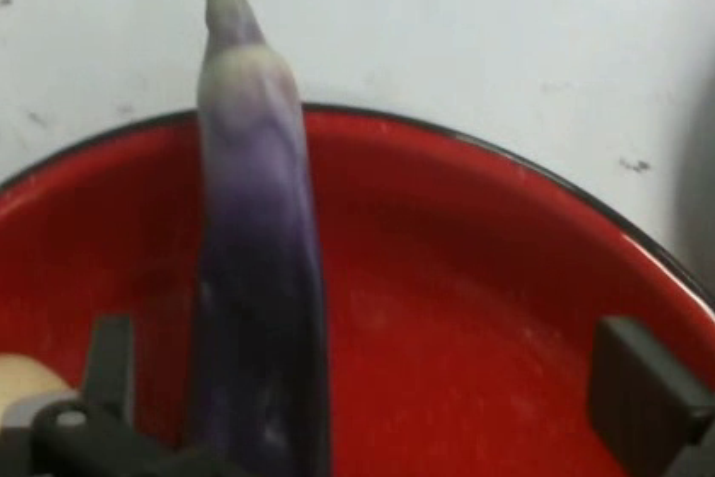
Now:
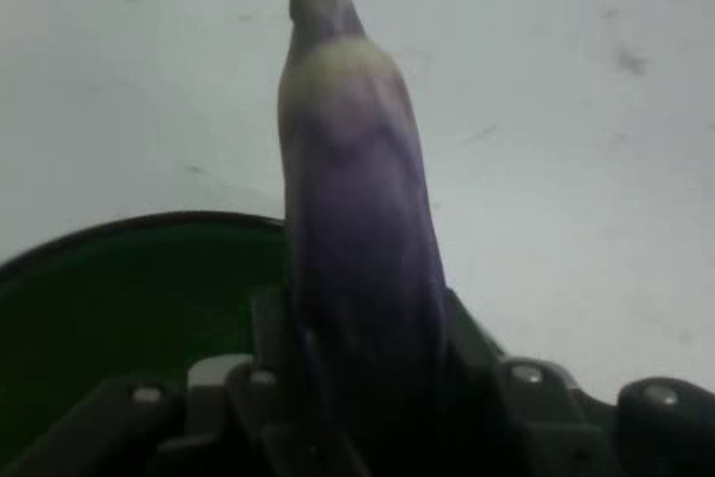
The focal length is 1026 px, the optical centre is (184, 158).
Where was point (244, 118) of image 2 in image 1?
out of view
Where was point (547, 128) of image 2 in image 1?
out of view
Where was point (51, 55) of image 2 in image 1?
out of view
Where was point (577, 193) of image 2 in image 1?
out of view
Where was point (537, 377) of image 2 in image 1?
on the gripper
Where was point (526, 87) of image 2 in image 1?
out of view
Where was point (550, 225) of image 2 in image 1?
out of view
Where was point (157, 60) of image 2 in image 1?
out of view
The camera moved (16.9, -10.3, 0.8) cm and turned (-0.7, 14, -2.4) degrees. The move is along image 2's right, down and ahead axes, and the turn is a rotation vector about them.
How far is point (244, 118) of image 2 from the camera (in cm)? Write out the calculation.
Same point in image 1: out of view, so can't triangulate
Depth by eye ≈ 34.4 cm
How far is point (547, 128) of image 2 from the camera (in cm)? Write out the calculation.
Same point in image 1: out of view, so can't triangulate
Depth by eye ≈ 35.6 cm
